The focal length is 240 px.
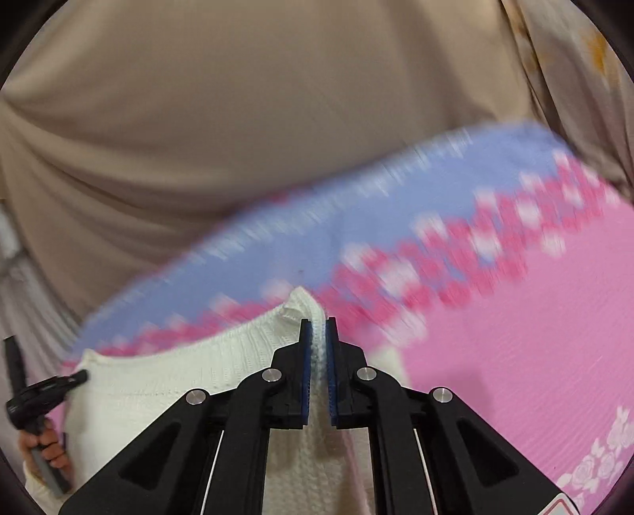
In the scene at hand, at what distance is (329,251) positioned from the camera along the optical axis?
0.318 metres

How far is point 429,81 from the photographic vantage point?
320 millimetres

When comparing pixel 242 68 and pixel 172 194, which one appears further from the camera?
pixel 172 194

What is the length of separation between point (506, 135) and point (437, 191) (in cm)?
21.0

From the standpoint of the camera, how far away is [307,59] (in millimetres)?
299

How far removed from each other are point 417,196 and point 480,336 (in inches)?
8.61

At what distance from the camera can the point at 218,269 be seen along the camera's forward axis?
0.388 meters

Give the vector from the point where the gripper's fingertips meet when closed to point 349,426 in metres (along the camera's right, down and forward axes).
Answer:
(0.009, 0.016, -0.061)

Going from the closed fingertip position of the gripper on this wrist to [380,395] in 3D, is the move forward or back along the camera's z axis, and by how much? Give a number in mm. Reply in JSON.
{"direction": "back", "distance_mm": 62}

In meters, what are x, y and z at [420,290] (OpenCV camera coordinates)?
(0.097, 0.023, 0.219)

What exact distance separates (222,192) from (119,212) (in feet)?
1.012

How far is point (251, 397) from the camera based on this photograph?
6.8cm

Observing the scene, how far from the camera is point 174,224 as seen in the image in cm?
52.4

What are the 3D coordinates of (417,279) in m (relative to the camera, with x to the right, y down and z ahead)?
(0.098, 0.013, 0.229)

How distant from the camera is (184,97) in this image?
301 millimetres

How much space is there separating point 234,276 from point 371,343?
0.244 m

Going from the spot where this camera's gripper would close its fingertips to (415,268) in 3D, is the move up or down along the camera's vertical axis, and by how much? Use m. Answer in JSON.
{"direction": "up", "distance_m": 0.034}

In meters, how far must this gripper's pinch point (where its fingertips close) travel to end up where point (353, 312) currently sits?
0.109

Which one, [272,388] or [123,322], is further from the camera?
[123,322]

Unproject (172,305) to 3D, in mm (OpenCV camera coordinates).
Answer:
(-261, 70, 380)

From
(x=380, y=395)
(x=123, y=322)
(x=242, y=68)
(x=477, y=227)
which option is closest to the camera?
(x=380, y=395)

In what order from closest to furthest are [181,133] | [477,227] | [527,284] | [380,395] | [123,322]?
[380,395], [527,284], [477,227], [181,133], [123,322]

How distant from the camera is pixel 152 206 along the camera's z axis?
463 mm

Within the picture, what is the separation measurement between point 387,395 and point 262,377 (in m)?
0.042

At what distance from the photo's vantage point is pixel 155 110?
0.301 metres

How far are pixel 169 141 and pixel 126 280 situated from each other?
0.507 metres

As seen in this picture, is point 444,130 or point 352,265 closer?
point 352,265
